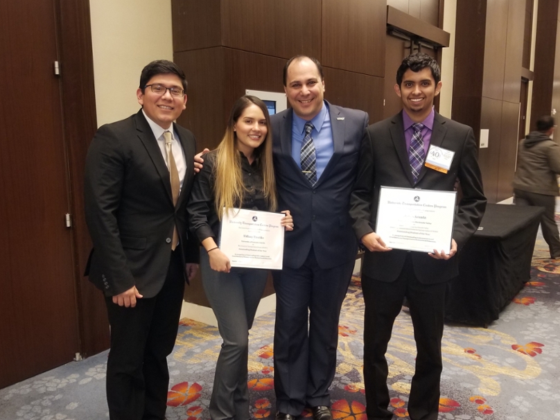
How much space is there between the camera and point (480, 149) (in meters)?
8.26

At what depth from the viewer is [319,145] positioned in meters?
2.27

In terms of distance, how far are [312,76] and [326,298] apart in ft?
3.35

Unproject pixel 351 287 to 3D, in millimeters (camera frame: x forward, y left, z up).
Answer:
(4870, -700, -762)

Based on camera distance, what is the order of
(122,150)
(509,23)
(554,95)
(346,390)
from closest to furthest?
1. (122,150)
2. (346,390)
3. (509,23)
4. (554,95)

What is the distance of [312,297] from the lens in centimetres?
239

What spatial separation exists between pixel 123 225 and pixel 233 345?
0.70 metres

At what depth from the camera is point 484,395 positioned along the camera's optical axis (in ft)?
8.91

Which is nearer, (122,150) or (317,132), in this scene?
(122,150)

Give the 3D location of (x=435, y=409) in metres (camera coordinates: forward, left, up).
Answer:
(2.24, -0.71, -0.91)

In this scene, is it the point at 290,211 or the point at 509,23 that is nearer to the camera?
the point at 290,211

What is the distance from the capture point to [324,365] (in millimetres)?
2449

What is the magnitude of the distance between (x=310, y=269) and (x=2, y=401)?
1877mm

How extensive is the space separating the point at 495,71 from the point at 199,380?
767 cm

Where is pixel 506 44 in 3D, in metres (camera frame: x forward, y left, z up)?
(8.84, -3.99, 2.92)

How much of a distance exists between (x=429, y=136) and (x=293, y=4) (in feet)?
7.55

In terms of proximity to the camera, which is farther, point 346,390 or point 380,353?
point 346,390

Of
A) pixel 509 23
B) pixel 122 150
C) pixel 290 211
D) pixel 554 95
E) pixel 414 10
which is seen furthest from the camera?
pixel 554 95

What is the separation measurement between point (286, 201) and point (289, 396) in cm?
96

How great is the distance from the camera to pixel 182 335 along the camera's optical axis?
358 centimetres

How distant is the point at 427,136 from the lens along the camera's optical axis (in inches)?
81.8

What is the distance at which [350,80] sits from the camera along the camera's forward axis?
4.70 metres

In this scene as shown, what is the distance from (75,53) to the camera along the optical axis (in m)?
3.00
